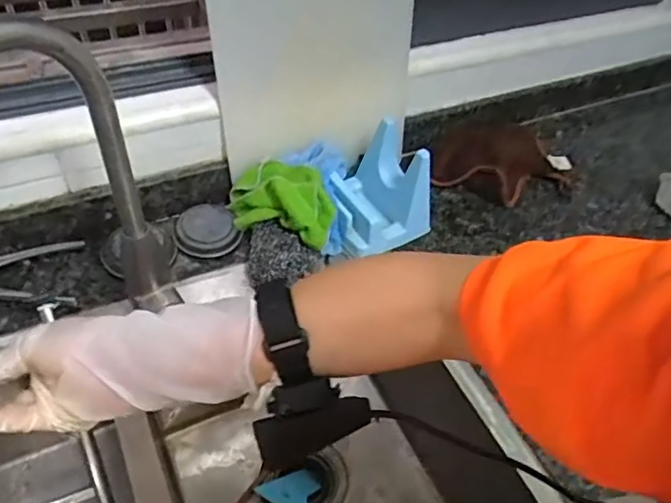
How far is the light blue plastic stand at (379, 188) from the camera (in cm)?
71.3
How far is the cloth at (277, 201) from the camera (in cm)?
69.4
